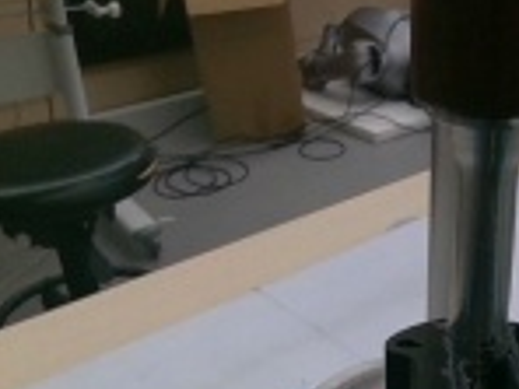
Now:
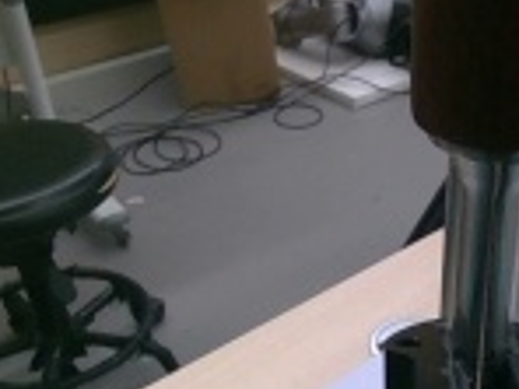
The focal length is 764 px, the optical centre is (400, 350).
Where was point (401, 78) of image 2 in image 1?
[420, 116]
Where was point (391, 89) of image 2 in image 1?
[411, 126]
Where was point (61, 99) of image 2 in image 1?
hidden
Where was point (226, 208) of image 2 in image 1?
[251, 226]
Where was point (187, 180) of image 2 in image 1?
[215, 203]
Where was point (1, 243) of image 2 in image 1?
[47, 220]
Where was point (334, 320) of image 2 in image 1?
[351, 217]
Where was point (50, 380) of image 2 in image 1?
hidden
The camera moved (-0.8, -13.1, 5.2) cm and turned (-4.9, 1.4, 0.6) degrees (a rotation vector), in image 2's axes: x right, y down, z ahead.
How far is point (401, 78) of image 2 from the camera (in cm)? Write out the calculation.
Match in image 1: (420, 116)
Lens distortion: small
Corrected for the turn = (420, 116) rotated by (4.9, -1.4, -0.6) degrees = (399, 42)
Parallax in y = 42 - 78 = -36 px
Pixels from centre = 42 - 350 = -308 px
Depth = (focal length * move down - pixels from centre * move ahead) / parallax = (764 * (-13.1) - (-308) * 5.2) / (-36) = (-10008.4 - (-1601.6)) / (-36) = -8406.8 / (-36) = 233.5 cm
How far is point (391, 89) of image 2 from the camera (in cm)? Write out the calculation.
Match in image 1: (411, 126)
Lens distortion: small
Corrected for the turn = (411, 126) rotated by (4.9, -1.4, -0.6) degrees = (390, 53)
Parallax in y = 53 - 89 = -36 px
Pixels from centre = 53 - 350 = -297 px
Depth = (focal length * move down - pixels from centre * move ahead) / parallax = (764 * (-13.1) - (-297) * 5.2) / (-36) = (-10008.4 - (-1544.4)) / (-36) = -8464 / (-36) = 235.1 cm
